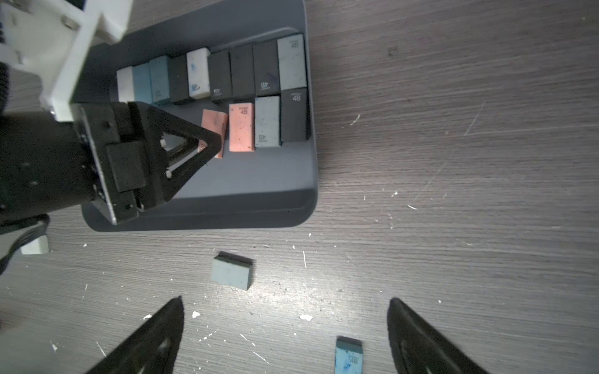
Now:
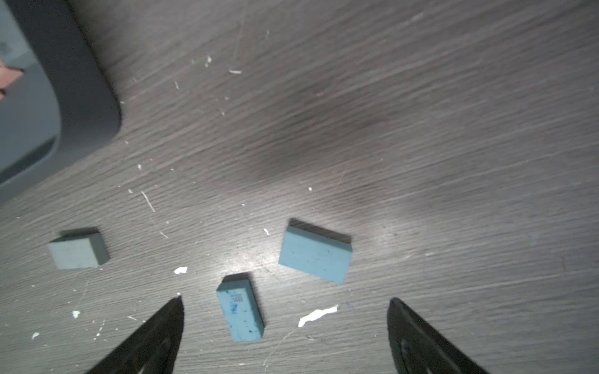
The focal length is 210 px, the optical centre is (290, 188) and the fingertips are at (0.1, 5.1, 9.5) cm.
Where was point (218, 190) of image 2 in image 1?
[365, 273]
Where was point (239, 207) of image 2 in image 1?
[376, 291]
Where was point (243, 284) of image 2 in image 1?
[359, 350]
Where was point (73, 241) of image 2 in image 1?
[236, 265]
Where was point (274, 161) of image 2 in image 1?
[418, 272]
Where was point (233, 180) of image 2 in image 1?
[380, 272]
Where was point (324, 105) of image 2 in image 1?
[470, 252]
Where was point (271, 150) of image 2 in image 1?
[419, 264]
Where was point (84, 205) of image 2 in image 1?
[250, 242]
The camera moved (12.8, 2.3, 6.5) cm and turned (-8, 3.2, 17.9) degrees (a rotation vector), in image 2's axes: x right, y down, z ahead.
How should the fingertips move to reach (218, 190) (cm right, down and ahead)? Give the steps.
Match in image 1: (365, 273)
Lens distortion: small
With the camera's turn undone = (365, 273) rotated by (8, -3.2, -17.9) degrees = (366, 216)
Parallax in x = 366 - 218 = 148 px
Pixels from centre = 366 - 290 = 76 px
Depth = (focal length * move right - pixels from centre * move ahead) / parallax = (210 * 12.8 - 76 * 6.5) / 148 = (2688 - 494) / 148 = 2194 / 148 = 14.8 cm
Right of the camera = (x - centre x) * depth / focal length = (218 - 290) * 14.8 / 210 = -5.1 cm
Down from the camera = (y - centre y) * depth / focal length = (190 - 188) * 14.8 / 210 = 0.1 cm
Offset = (right, down, depth) - fingertips = (-5.1, 0.1, 14.8) - (0.1, 5.1, 9.5) = (-5.2, -5.0, 5.3) cm
Would closing now pinch that exact spot? no
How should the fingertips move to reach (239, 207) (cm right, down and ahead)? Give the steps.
Match in image 1: (376, 291)
Lens distortion: small
With the camera's turn undone = (376, 291) rotated by (8, -3.2, -17.9) degrees = (380, 228)
Parallax in x = 380 - 239 = 141 px
Pixels from centre = 380 - 290 = 90 px
Depth = (focal length * move right - pixels from centre * move ahead) / parallax = (210 * 12.8 - 90 * 6.5) / 141 = (2688 - 585) / 141 = 2103 / 141 = 14.9 cm
Right of the camera = (x - centre x) * depth / focal length = (239 - 290) * 14.9 / 210 = -3.6 cm
Down from the camera = (y - centre y) * depth / focal length = (207 - 188) * 14.9 / 210 = 1.3 cm
Offset = (right, down, depth) - fingertips = (-3.6, 1.3, 14.9) - (0.1, 5.1, 9.5) = (-3.7, -3.8, 5.4) cm
Would closing now pinch that exact spot? no
